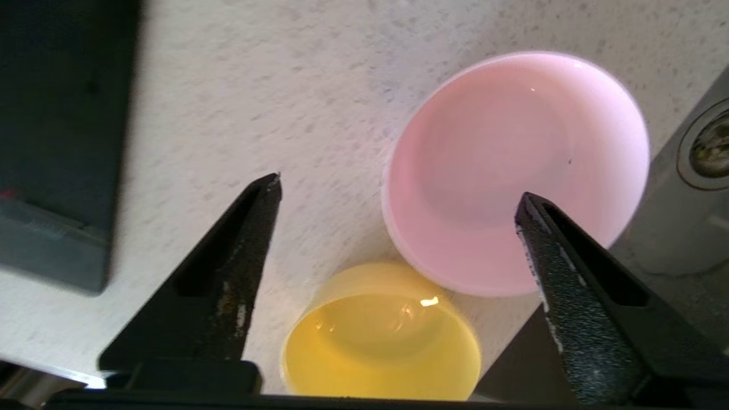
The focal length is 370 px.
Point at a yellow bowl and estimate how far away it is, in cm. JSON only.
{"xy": [380, 343], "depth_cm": 27.2}
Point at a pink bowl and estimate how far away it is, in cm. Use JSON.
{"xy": [530, 126], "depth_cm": 21.3}
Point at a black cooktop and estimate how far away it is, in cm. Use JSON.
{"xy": [66, 37], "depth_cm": 19.2}
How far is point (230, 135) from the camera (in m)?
0.217
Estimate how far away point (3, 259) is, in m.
0.244
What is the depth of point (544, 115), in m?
0.211
